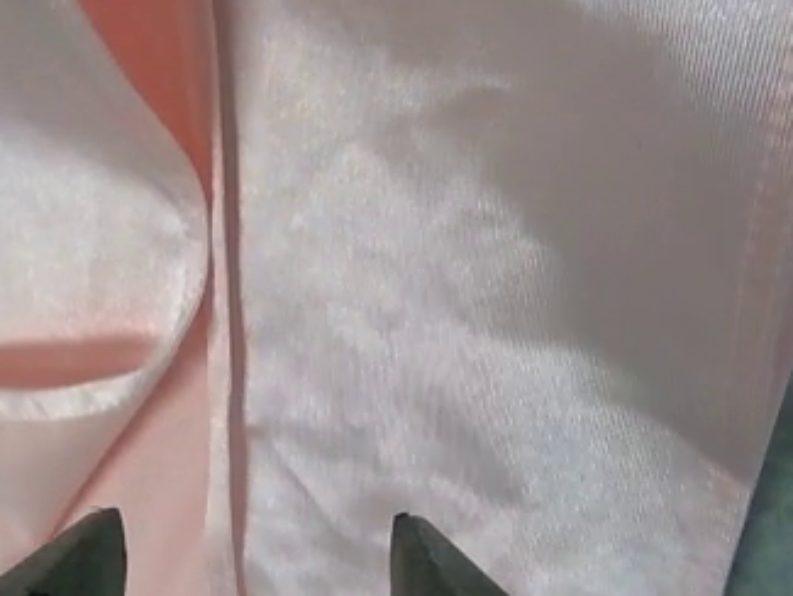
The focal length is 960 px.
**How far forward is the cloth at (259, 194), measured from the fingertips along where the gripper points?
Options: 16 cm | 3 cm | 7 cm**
7 cm

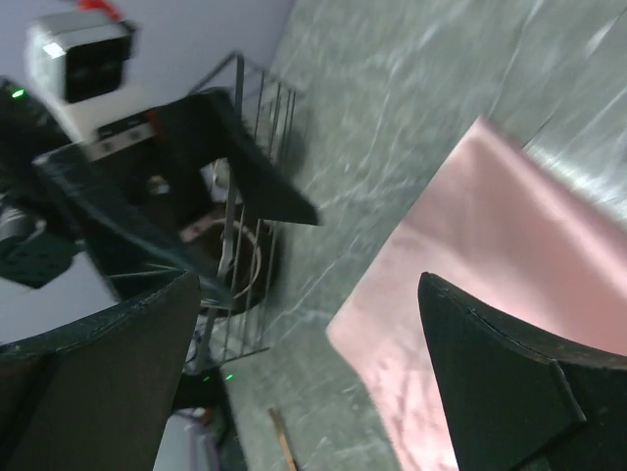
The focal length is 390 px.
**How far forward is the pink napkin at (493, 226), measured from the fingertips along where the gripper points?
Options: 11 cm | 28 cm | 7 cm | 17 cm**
11 cm

